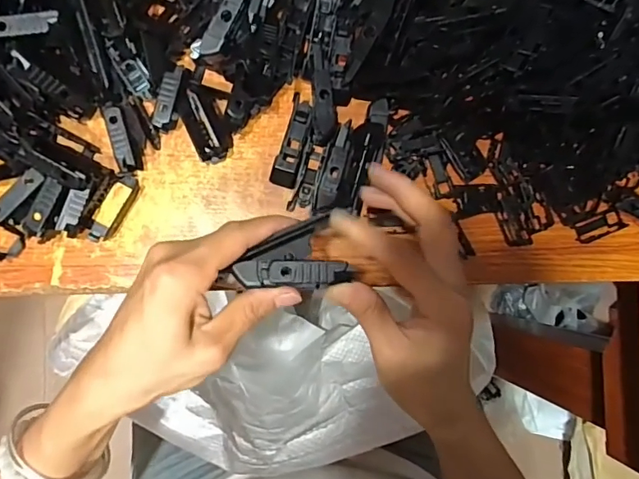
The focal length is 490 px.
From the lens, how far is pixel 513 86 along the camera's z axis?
322 mm

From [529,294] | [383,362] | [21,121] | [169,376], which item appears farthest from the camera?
[529,294]

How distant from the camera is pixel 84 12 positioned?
0.327 m

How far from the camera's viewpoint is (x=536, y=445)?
95.0cm

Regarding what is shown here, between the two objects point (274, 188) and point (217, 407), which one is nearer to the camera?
point (274, 188)

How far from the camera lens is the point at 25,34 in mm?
294

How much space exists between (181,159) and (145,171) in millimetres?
27

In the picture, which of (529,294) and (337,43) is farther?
(529,294)

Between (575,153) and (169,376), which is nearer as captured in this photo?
(169,376)

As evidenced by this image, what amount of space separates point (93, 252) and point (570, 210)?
351 millimetres

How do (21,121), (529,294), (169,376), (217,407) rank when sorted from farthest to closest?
(529,294) → (217,407) → (21,121) → (169,376)

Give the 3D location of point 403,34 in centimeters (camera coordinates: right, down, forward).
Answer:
(5.9, -14.4, 34.2)

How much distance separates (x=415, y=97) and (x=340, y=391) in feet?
0.779

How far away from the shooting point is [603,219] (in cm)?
37.4

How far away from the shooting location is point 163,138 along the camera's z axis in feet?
1.164

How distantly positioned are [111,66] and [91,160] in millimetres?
67

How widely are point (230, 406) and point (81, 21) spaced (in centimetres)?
31.6

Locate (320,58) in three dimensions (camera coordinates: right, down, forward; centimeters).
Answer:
(0.1, -12.5, 33.8)

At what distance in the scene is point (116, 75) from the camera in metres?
0.336

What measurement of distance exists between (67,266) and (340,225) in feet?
0.687

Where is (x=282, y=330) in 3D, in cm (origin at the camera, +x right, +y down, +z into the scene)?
(-4.5, 11.0, 59.1)

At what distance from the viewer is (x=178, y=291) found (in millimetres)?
229

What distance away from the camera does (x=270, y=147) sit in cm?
36.1
